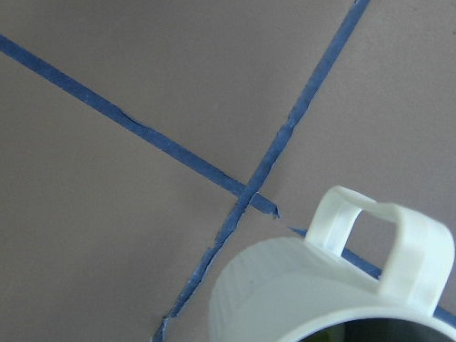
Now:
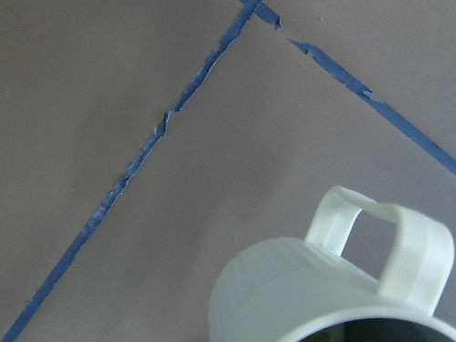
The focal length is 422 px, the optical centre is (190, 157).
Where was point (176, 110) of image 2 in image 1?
[173, 316]
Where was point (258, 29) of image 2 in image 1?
[255, 221]
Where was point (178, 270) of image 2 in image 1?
out of view
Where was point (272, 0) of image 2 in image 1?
[267, 190]
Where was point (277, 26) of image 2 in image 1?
[275, 216]
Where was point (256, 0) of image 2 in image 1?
[250, 192]
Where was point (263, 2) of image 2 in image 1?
[258, 193]
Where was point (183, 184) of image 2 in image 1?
out of view
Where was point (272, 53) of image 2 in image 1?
hidden
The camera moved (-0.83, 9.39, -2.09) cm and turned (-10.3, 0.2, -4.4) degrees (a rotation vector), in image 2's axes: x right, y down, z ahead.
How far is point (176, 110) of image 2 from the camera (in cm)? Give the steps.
Match in image 1: (173, 316)
Lens distortion: small
Without the rotation = (173, 316) rotated by (10.3, -0.2, 4.4) degrees = (164, 232)
Shift in y = 232 − 110 = 122 px
Pixels from centre = 232 − 157 = 75 px
Depth = (focal length × move down − pixels from centre × move ahead) ÷ shift = (422 × 9.39 − 75 × (-2.09)) ÷ 122 = (3962.58 − (-156.75)) ÷ 122 = 4119.33 ÷ 122 = 33.8 cm
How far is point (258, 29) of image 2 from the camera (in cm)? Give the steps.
Match in image 1: (255, 221)
Lens distortion: small
Without the rotation = (255, 221) rotated by (10.3, -0.2, 4.4) degrees = (251, 149)
Shift in y = 149 − 29 = 120 px
Pixels from centre = 149 − 157 = -8 px
Depth = (focal length × move down − pixels from centre × move ahead) ÷ shift = (422 × 9.39 − (-8) × (-2.09)) ÷ 120 = (3962.58 − 16.72) ÷ 120 = 3945.86 ÷ 120 = 32.9 cm
